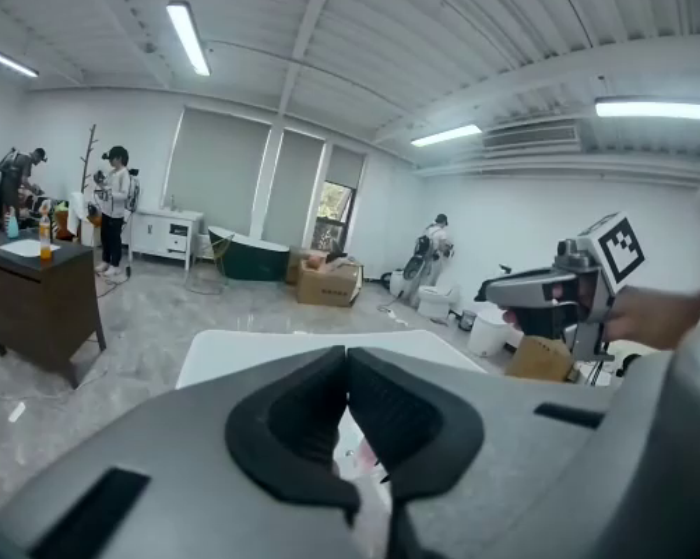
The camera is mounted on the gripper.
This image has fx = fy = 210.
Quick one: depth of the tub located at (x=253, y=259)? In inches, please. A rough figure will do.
The tub located at (x=253, y=259) sits 117 in from the camera.
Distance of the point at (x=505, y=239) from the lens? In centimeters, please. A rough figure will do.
The point at (x=505, y=239) appears at a camera distance of 285 cm.
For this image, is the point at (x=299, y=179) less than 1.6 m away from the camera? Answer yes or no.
no
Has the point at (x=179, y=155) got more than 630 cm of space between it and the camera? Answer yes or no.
no
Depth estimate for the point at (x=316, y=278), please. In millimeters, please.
The distance between the lens and the point at (x=316, y=278) is 2791 mm.
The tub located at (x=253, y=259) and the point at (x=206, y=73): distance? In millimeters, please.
The segment joining the tub located at (x=253, y=259) and the point at (x=206, y=73) has a length of 2545 mm.
